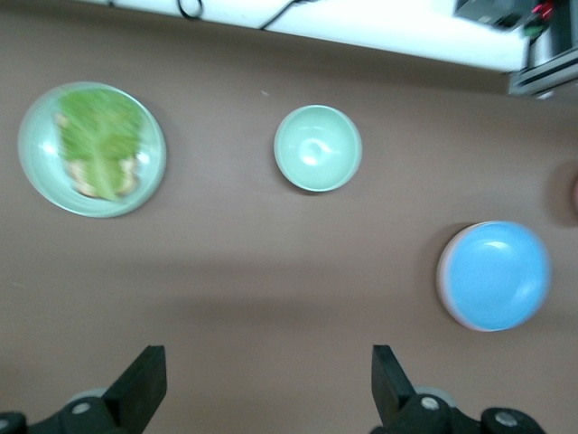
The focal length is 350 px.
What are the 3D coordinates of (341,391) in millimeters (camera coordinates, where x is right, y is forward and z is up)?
(91, 631, -308)

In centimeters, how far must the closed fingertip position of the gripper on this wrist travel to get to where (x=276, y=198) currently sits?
44.6

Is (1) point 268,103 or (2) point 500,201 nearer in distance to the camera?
(1) point 268,103

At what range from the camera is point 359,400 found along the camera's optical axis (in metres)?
0.638

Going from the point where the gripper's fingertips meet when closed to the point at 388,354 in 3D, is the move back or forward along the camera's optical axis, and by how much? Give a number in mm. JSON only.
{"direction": "back", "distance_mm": 27}

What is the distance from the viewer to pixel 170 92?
56.4 centimetres

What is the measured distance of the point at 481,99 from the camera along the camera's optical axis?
64.5 cm

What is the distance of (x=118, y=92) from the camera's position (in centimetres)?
52.8

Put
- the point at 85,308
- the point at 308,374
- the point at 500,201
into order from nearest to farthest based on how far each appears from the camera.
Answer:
the point at 85,308
the point at 308,374
the point at 500,201

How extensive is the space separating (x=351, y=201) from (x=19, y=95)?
21.76 inches

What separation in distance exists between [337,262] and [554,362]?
19.66 inches

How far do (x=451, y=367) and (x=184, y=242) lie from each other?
546mm

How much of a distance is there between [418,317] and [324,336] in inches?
7.12

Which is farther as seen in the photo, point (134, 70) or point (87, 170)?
point (134, 70)

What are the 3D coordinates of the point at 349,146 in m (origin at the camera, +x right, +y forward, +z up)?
(0.096, 0.587, 0.124)

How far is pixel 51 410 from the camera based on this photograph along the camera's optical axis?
56.1 centimetres

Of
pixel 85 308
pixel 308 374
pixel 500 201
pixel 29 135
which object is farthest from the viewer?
pixel 500 201

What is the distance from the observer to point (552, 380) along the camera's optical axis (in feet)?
2.293

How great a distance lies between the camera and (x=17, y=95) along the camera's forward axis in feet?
1.743

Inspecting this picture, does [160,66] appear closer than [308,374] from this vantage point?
Yes

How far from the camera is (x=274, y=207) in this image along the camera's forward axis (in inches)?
23.56

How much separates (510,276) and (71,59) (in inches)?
33.34

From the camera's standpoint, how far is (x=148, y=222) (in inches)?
22.41

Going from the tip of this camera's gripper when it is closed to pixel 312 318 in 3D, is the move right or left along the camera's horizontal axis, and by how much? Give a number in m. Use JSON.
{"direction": "right", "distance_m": 0.046}

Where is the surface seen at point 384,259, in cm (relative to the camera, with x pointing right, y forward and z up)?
(16.7, 63.2, -6.9)

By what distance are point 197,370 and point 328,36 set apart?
61.0 cm

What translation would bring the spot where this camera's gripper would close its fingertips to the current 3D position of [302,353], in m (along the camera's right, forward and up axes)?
(0.030, 0.453, -0.173)
